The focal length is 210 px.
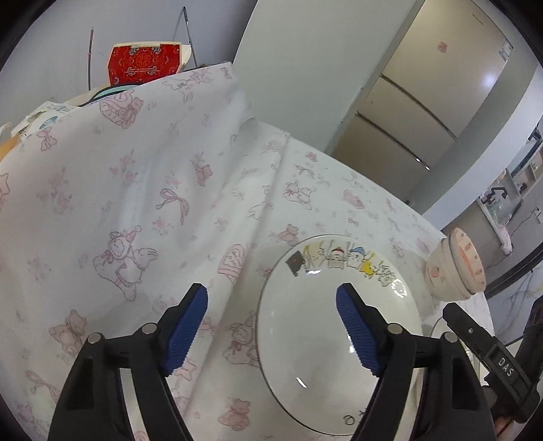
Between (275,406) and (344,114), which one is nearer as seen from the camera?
(275,406)

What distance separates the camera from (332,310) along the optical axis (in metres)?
0.199

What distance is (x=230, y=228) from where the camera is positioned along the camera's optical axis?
20.0 cm

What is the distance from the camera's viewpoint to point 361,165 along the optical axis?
1057 mm

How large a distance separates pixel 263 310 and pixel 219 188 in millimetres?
141

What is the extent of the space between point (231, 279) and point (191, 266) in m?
0.036

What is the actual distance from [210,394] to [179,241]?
0.127 metres

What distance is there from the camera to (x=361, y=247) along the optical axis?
23.0 centimetres

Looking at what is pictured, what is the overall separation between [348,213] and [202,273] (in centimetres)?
23.4

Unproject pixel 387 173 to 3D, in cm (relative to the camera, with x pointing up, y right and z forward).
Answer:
(26.5, 64.2, 102.4)

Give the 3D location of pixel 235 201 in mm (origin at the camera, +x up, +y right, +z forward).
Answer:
(20, -38, 221)

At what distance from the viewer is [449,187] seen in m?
0.972

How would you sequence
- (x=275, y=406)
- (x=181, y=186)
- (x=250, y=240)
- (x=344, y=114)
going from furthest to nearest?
(x=344, y=114)
(x=250, y=240)
(x=181, y=186)
(x=275, y=406)

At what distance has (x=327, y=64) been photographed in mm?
1121

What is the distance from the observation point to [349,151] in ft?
3.384

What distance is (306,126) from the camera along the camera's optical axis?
152.7 cm

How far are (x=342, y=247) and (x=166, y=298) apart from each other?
0.183 m

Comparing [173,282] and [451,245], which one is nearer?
[173,282]

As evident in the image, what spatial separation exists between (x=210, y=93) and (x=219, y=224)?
140 mm

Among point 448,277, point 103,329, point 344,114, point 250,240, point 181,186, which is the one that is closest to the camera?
point 103,329

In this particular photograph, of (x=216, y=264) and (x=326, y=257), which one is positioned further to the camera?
(x=326, y=257)

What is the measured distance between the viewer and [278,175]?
303mm

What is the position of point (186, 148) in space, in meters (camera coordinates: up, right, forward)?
(0.072, -0.083, 0.188)
